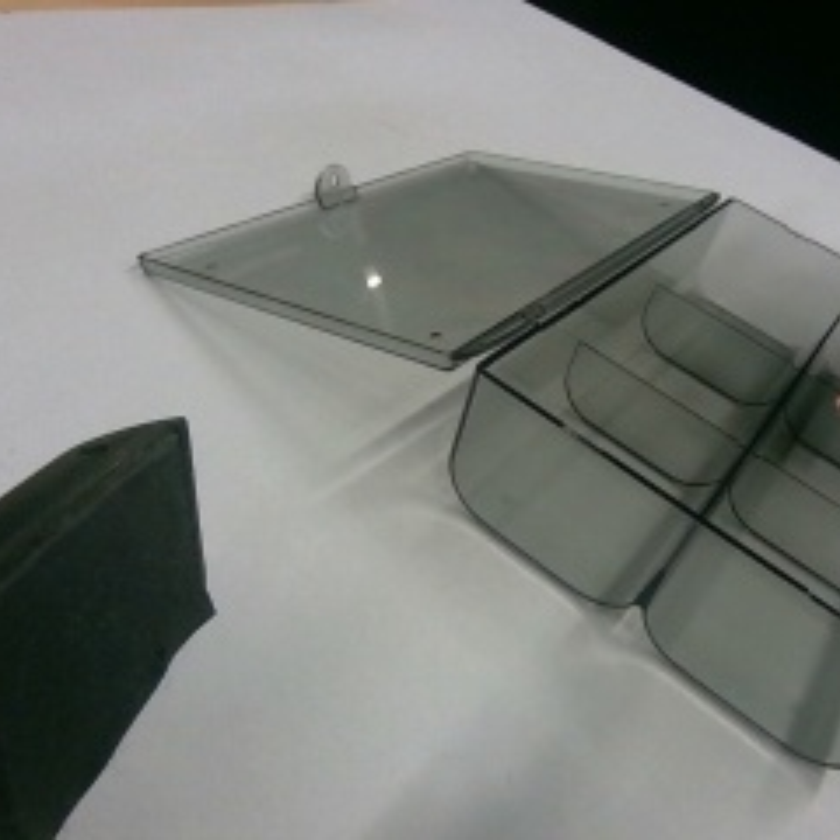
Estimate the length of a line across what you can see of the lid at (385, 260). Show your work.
True size ≈ 15.5 cm
Opposite edges: (141, 260), (635, 260)
Size in the image = 635 − 141 = 494 px
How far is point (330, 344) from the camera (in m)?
0.24
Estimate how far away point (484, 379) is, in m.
0.18
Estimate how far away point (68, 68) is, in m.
0.32
